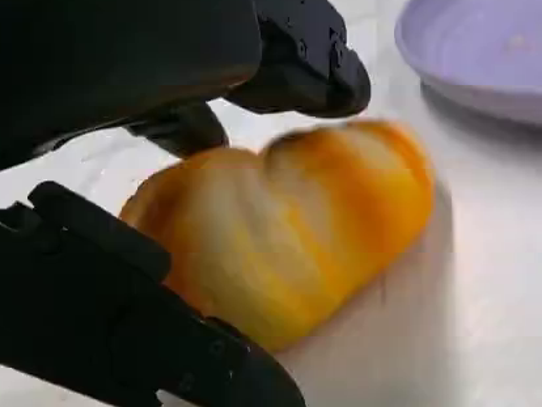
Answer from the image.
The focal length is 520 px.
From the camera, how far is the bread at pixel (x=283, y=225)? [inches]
around 5.2 inches
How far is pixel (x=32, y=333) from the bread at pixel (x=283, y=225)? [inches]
around 2.6 inches
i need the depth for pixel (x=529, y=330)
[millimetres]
around 124 millimetres
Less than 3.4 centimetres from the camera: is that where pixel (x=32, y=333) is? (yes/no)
no
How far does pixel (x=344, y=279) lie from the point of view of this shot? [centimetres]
around 13.7 centimetres
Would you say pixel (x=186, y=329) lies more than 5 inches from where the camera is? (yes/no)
no
